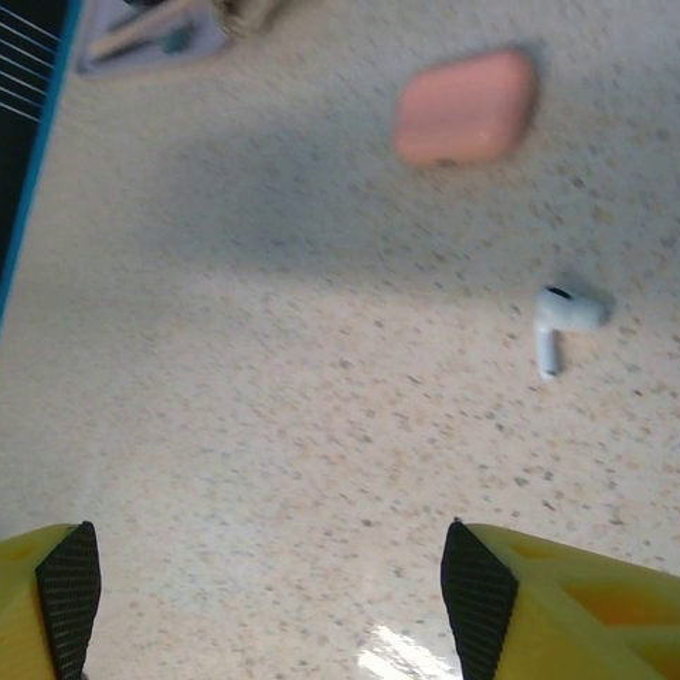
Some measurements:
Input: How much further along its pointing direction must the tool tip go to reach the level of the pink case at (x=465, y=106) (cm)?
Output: 17.7 centimeters
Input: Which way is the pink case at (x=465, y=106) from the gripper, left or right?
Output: right
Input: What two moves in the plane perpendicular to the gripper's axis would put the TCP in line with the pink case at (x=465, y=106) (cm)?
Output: right: 8.1 centimeters and up: 6.0 centimeters
